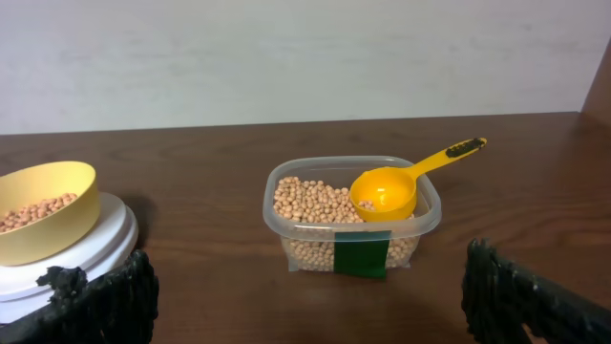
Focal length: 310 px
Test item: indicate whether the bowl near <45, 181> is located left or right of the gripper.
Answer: Left, no doubt.
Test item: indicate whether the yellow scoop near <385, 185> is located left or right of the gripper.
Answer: Right, no doubt.
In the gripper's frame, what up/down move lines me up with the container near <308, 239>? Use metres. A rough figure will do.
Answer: It's 0.08 metres down.
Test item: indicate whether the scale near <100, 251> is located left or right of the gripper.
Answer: Left, no doubt.
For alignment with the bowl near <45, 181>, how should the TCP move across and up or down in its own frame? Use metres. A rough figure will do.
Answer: It's 0.28 metres left and 0.08 metres down.
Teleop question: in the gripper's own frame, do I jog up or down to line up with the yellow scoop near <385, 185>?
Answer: You'd move down.
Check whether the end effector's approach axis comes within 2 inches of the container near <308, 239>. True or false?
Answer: False
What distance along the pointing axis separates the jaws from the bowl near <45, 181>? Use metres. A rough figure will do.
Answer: Still 0.22 metres.
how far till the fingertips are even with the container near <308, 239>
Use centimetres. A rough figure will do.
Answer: 13 centimetres more.
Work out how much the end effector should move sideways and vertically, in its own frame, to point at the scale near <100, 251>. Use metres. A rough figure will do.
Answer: It's 0.19 metres left and 0.12 metres down.
